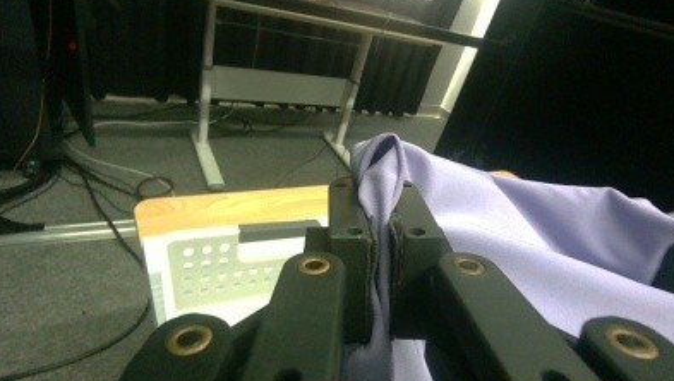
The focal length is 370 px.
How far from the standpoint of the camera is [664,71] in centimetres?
118.4

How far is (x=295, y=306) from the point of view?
6.0 centimetres

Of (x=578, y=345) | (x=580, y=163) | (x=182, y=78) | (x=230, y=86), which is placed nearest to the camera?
(x=578, y=345)

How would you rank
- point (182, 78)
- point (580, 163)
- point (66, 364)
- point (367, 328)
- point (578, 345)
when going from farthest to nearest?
point (182, 78)
point (580, 163)
point (66, 364)
point (367, 328)
point (578, 345)

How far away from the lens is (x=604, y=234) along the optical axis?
0.437 feet

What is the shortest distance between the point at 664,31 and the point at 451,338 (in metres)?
1.58

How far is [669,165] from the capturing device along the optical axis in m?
1.19

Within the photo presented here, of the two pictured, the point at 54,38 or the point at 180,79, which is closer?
the point at 54,38

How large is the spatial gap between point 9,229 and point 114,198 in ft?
1.04

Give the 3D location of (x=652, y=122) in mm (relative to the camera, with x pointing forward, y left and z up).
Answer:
(1210, -1024, 220)

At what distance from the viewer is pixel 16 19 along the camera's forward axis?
989mm

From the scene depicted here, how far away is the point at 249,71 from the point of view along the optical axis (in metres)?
1.72

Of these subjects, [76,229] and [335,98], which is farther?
[335,98]

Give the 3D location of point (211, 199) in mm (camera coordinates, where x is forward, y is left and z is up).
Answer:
(513, 173, -13)

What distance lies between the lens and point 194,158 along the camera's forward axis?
1.69m

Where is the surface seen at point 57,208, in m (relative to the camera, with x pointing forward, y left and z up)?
(1.236, 0.941, -0.060)

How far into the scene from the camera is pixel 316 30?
2.07m

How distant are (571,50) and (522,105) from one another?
25.0cm

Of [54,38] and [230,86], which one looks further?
[230,86]

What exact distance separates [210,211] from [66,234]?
95.7cm

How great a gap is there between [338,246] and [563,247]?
0.10 meters

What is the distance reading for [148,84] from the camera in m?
1.95

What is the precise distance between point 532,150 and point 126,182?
162.2 centimetres
